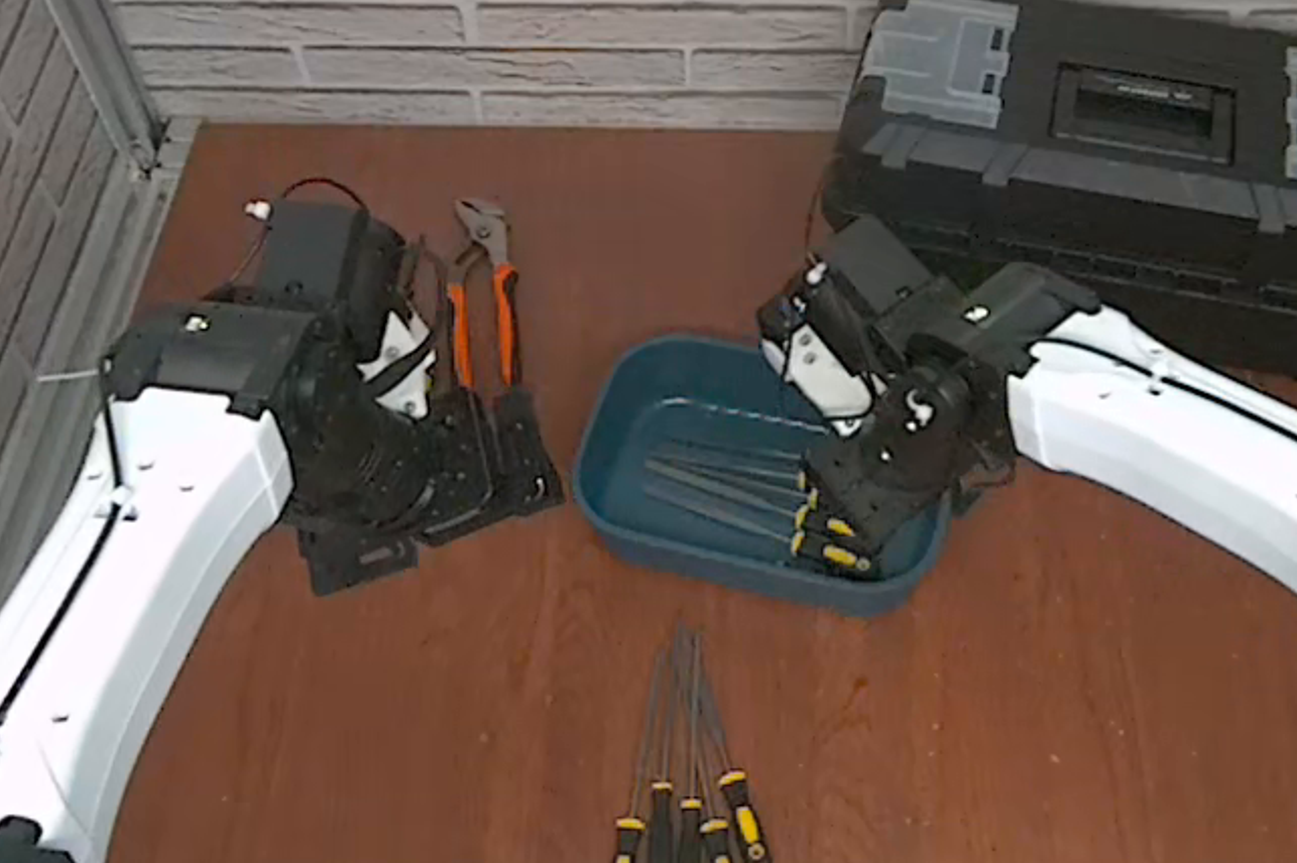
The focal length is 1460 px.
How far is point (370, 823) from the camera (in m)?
0.870
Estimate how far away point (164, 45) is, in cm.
120.3
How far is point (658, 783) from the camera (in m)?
0.874
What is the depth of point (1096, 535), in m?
0.998
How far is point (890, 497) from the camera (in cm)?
81.4
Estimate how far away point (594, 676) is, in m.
0.931
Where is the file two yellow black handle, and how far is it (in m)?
(658, 799), 0.872 m
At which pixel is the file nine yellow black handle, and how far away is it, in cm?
(793, 507), 99.7 cm
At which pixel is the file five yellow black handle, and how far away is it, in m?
(749, 837), 0.856 m
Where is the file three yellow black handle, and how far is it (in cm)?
(688, 819), 86.7 cm
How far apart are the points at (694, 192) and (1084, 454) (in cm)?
66.0
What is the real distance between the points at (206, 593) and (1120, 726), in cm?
59.7
